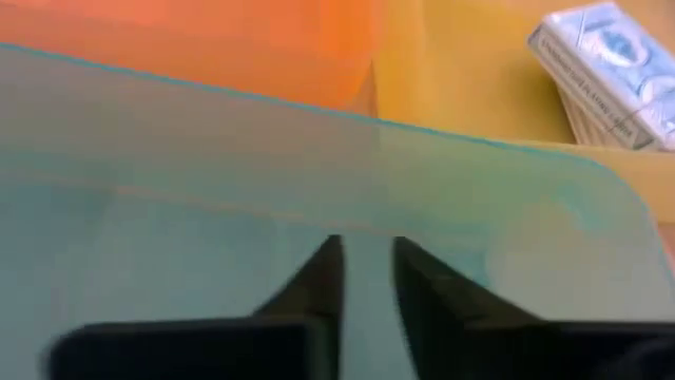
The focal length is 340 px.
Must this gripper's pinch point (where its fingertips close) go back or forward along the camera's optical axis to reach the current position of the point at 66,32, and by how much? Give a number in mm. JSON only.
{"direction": "forward", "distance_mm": 59}

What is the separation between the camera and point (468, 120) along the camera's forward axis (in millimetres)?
189

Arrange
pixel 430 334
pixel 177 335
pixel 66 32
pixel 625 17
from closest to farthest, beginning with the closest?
pixel 177 335 → pixel 430 334 → pixel 66 32 → pixel 625 17

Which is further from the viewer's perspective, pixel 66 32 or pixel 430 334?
pixel 66 32

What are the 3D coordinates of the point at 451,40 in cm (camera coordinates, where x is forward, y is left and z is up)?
(21.8, -7.2, 9.8)

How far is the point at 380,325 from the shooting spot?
132 mm

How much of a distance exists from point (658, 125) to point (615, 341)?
0.601ft

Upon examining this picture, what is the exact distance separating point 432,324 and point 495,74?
19.0 centimetres

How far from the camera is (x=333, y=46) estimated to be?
19.9 centimetres

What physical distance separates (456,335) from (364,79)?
0.162 m

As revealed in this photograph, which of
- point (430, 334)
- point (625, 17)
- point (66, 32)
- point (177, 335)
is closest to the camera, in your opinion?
point (177, 335)

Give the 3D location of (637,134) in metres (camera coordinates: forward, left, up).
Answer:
(0.166, -0.146, 0.029)

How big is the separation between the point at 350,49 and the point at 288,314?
177 mm

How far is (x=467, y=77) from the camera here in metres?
0.205

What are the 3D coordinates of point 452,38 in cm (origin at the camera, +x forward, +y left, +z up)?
(21.9, -7.3, 10.0)

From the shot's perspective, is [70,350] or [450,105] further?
[450,105]

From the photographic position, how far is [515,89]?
0.209m

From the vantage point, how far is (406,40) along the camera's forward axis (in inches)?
8.22

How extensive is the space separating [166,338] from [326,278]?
0.138 ft

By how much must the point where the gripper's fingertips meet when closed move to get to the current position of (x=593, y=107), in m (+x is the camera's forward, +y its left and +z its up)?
(0.072, -0.125, 0.065)

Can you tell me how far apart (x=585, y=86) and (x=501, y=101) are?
4.1 cm

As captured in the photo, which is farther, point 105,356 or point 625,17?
point 625,17

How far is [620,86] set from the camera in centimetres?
17.1

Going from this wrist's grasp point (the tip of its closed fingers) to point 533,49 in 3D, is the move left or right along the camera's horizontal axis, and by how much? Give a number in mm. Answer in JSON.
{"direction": "right", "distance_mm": 105}

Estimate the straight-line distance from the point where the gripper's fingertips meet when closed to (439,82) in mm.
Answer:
132

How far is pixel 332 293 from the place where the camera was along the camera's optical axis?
0.222ft

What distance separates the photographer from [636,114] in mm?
165
